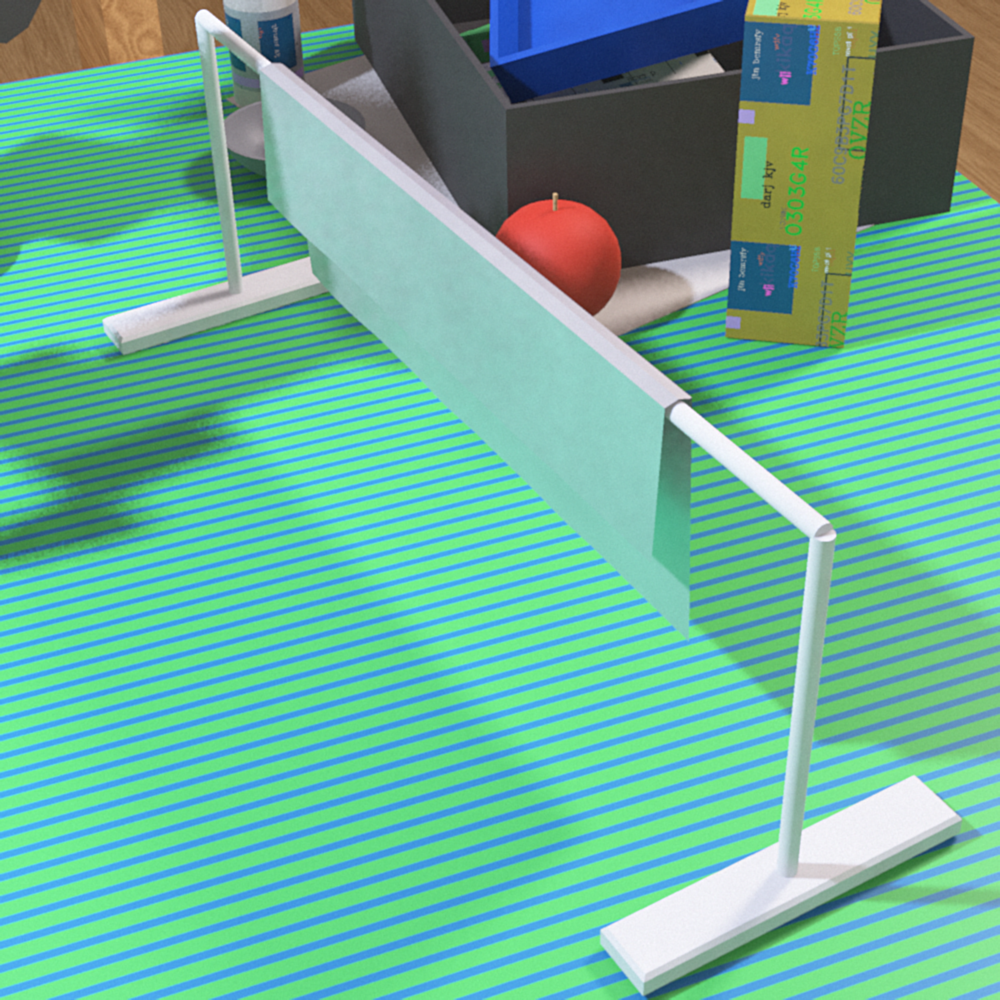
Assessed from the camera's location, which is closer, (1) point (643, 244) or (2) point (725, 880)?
(2) point (725, 880)

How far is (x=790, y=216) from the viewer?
3.409 ft

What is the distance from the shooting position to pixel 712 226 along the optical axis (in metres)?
1.16

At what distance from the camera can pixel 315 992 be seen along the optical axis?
2.381 ft

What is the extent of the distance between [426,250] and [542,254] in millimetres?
222

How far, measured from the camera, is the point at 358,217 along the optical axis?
2.960ft

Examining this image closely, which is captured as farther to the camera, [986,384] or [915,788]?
[986,384]

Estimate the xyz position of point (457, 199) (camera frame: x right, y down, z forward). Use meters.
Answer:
(-0.028, -0.198, 1.228)

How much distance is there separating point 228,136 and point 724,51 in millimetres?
393

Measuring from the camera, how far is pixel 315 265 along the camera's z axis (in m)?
1.03

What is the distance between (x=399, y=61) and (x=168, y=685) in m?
0.60

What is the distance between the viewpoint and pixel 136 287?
3.793 feet

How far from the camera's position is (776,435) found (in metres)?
1.02

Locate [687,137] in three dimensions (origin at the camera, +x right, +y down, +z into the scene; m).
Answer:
(0.112, -0.217, 1.120)

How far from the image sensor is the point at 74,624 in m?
0.90

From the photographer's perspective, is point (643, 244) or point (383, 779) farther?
point (643, 244)

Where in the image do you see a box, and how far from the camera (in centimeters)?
(799, 168), 102.0 centimeters

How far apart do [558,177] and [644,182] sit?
56 mm
